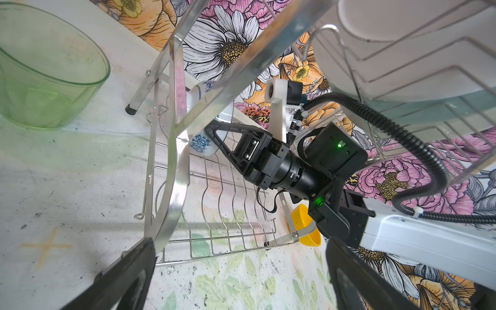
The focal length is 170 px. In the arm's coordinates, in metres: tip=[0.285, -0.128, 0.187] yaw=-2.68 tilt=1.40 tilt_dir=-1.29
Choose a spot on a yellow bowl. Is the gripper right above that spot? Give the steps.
Yellow bowl: pixel (302, 220)
Spot straight below the gripper: (109, 304)
Gap right in the picture ≈ 0.370 m
Gap up in the picture ≈ 0.202 m
Picture right, in the arm's axes = (cos(yaw), sin(yaw)) = (cos(-2.68), sin(-2.68)) = (-0.895, -0.445)
Picture up, in the arm's axes = (-sin(yaw), cos(yaw)) = (0.445, -0.895)
Move = gap right * picture right + gap up * picture up = 0.370 * (-0.895, -0.445) + 0.202 * (0.445, -0.895) = (-0.241, -0.345) m
Goal = tip + move = (0.285, -0.128) + (-0.241, -0.345) = (0.044, -0.473) m
Distance to move = sqrt((-0.241)^2 + (-0.345)^2) = 0.421 m
Lined up (within 0.02 m)? 0.421 >= 0.02, so no
